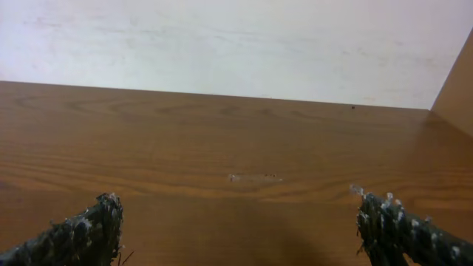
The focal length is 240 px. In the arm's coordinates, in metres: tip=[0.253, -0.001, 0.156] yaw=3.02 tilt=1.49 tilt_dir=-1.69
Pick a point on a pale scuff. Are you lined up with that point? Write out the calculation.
Pale scuff: pixel (254, 177)
Where the gripper would land if lowered straight down: below the image
Offset right in the image ≈ 0.038 m
Offset up in the image ≈ 0.217 m
Image right, in the arm's axes = (cos(yaw), sin(yaw)) = (cos(3.02), sin(3.02)) = (-0.993, 0.121)
Image up, in the arm's axes = (-sin(yaw), cos(yaw)) = (-0.121, -0.993)
Move = offset right * image right + offset up * image up = 0.038 * (-0.993, 0.121) + 0.217 * (-0.121, -0.993) = (-0.064, -0.211) m
New position = tip + move = (0.253, -0.001) + (-0.064, -0.211) = (0.189, -0.212) m
Length of the move = sqrt((-0.064)^2 + (-0.211)^2) = 0.220 m
Lined up (within 0.02 m)? 0.220 >= 0.02, so no
